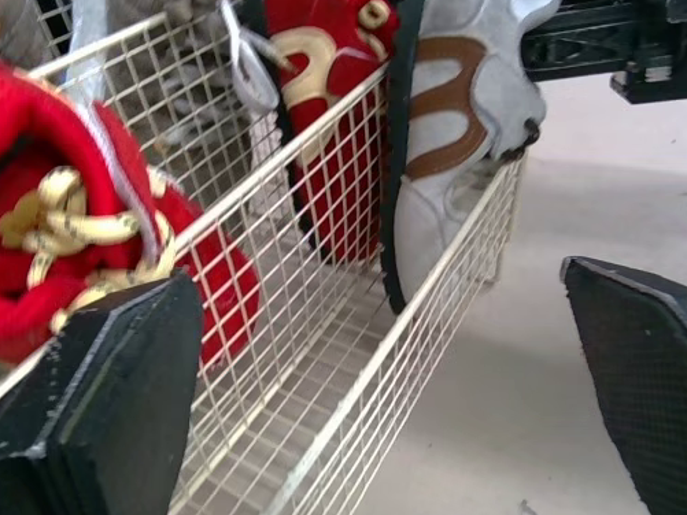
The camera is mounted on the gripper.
line length the surface at (189, 338) to the surface at (439, 115) - 0.17 meters
estimated depth of the surface at (313, 67) - 0.25 meters
viewer distance to the surface at (402, 191) - 0.24 meters
camera-nearest of the surface at (13, 329) and the surface at (439, 115) - The surface at (13, 329)
